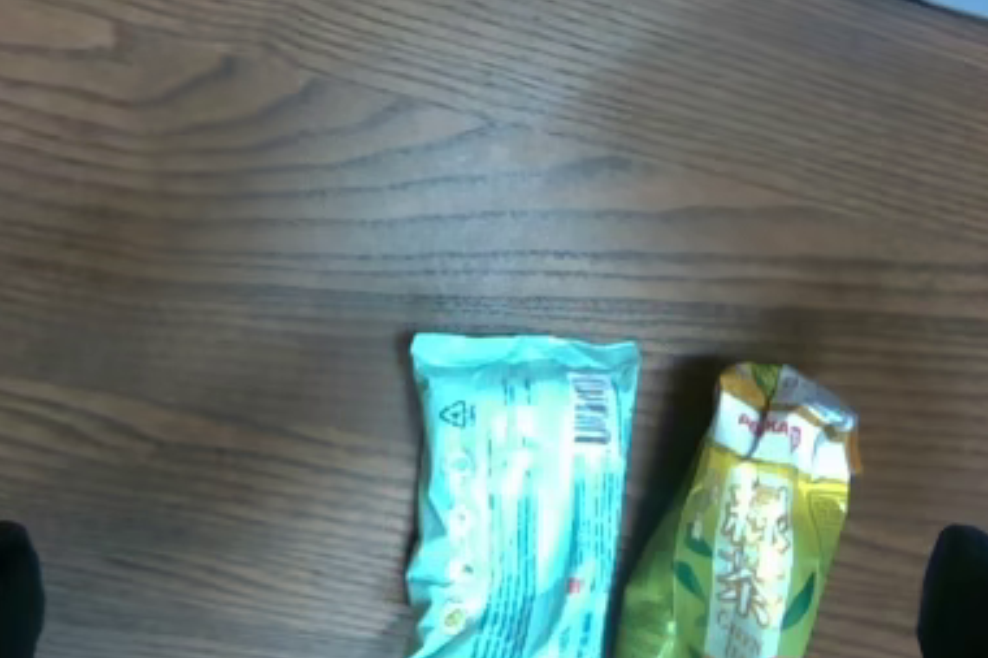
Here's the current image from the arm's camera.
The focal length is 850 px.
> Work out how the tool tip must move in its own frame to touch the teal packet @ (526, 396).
1.9 centimetres right, 9.3 centimetres down, 17.1 centimetres forward
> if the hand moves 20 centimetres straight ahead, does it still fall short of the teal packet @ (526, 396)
no
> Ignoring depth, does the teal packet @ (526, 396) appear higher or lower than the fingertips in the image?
higher
